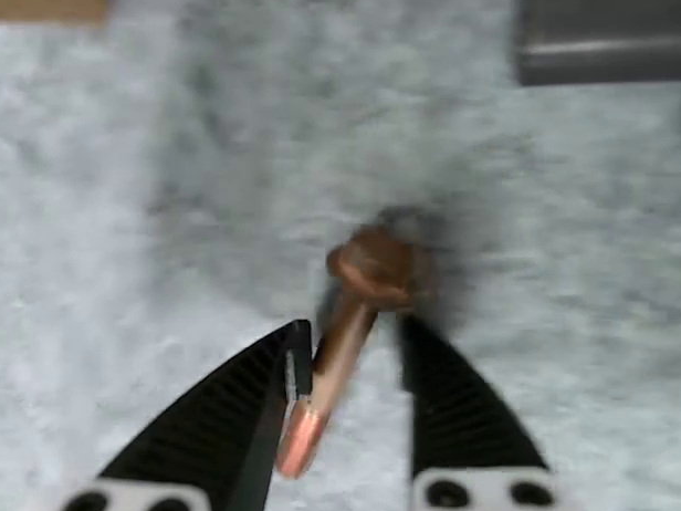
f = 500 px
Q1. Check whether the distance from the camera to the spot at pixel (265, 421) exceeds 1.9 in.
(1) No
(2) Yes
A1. (2) Yes

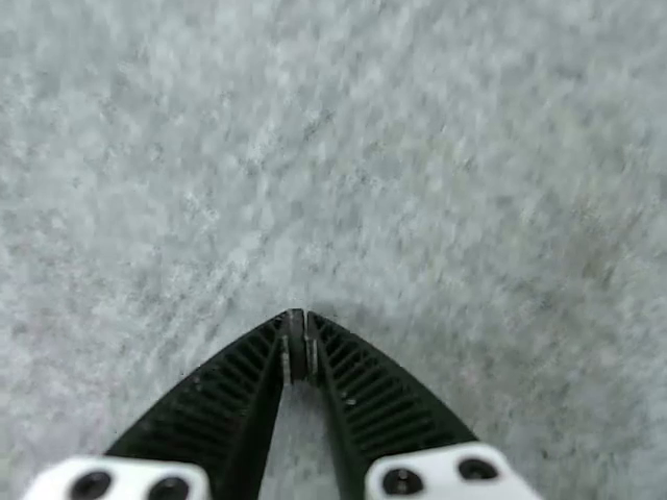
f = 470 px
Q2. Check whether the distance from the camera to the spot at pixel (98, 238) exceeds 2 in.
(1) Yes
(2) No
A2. (1) Yes

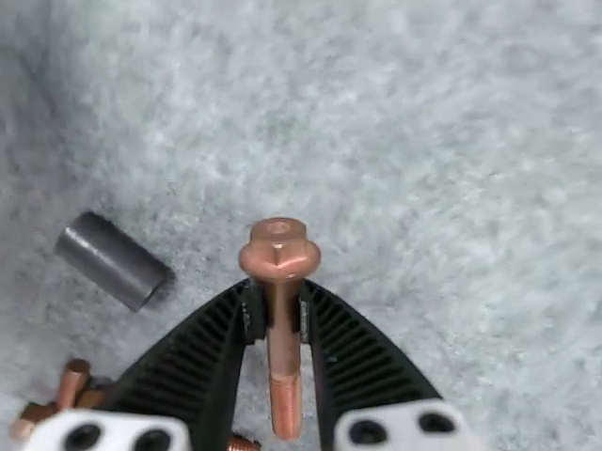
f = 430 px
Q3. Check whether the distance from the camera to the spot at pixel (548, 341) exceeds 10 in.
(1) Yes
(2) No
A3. (2) No

